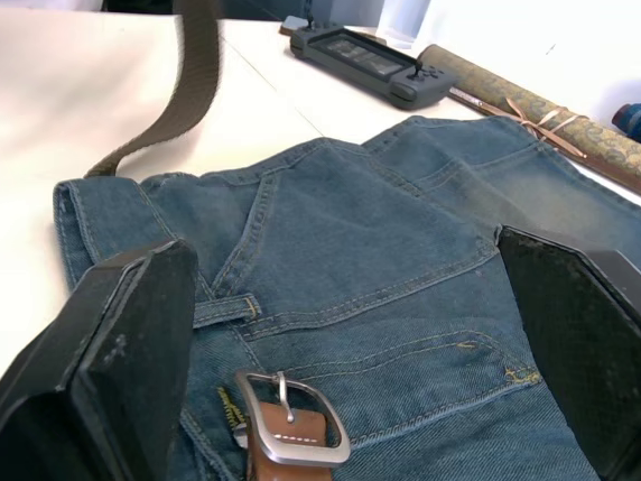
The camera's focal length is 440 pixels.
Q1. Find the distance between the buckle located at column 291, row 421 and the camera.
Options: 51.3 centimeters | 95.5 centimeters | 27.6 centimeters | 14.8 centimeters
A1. 14.8 centimeters

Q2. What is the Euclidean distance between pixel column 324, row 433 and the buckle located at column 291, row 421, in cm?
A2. 1.3 centimeters

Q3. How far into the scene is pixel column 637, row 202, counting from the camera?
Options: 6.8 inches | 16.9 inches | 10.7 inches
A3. 16.9 inches

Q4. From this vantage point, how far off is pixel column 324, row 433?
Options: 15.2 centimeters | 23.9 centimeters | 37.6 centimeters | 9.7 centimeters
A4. 15.2 centimeters

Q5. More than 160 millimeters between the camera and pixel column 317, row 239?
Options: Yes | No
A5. Yes

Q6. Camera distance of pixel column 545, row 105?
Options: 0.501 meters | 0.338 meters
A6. 0.501 meters

